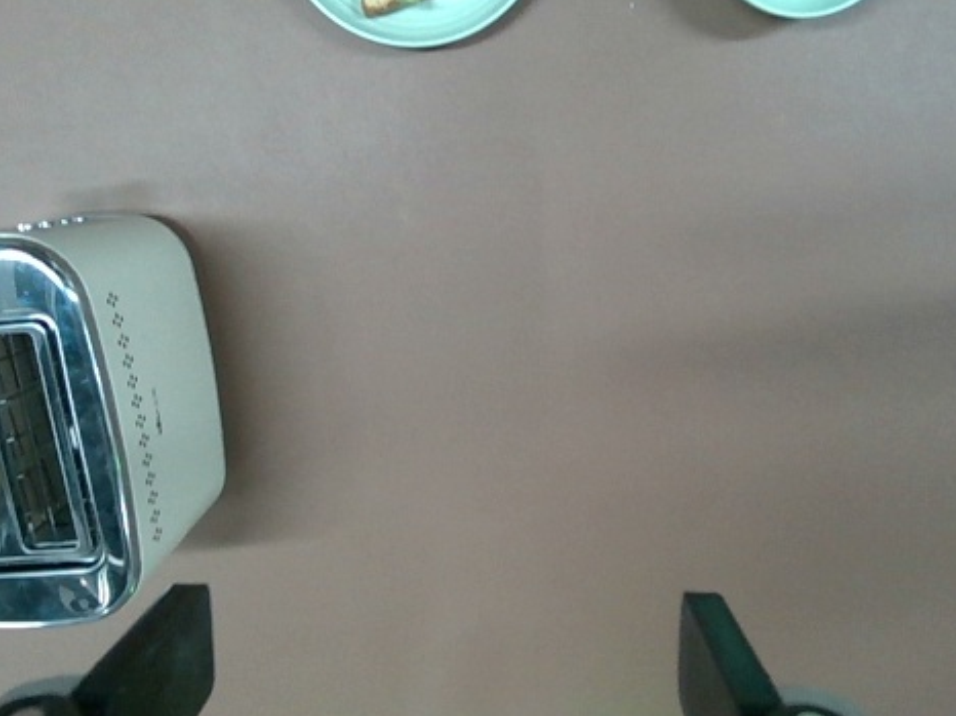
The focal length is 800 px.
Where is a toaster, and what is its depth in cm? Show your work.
Location: (68, 327)
Opposite edges: (2, 230), (88, 620)
Apparent span = √((88 − 2)² + (620 − 230)²) = 399 px
Actual span ≈ 24.7 cm
Depth = focal length × actual span ÷ apparent span = 800 × 24.7 ÷ 399 = 49.5 cm
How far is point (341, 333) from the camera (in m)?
0.64
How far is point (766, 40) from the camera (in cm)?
57.9
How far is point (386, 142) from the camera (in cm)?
60.5
